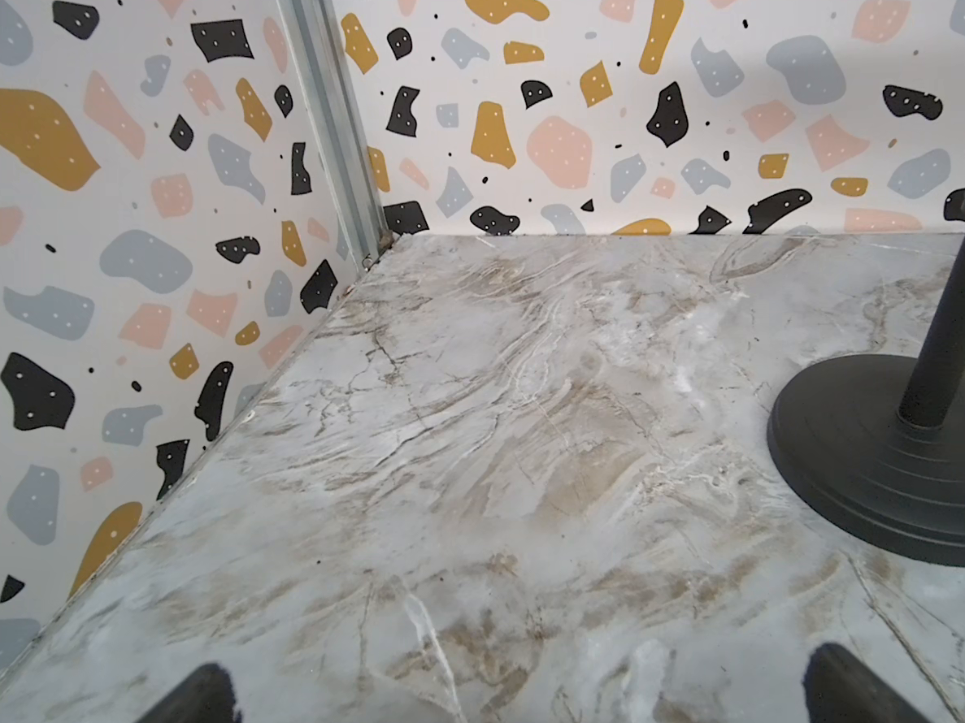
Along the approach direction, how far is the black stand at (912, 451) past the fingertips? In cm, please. ~13.0 centimetres
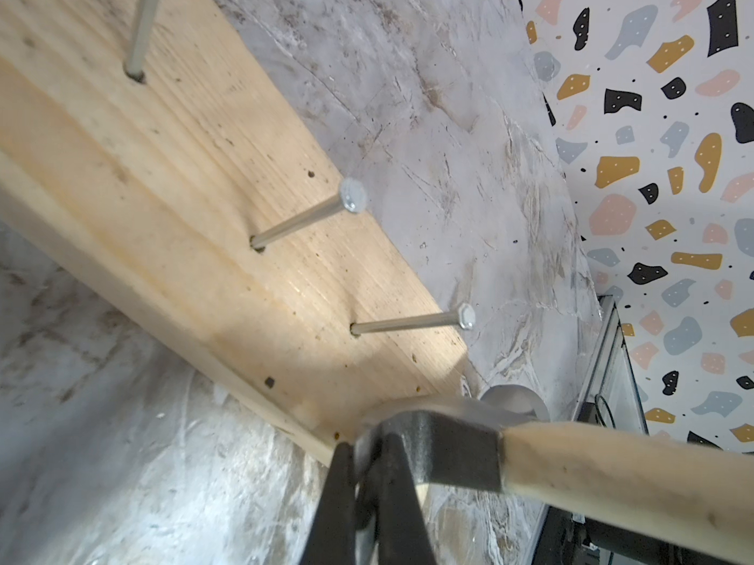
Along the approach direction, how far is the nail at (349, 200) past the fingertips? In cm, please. ~0.9 centimetres
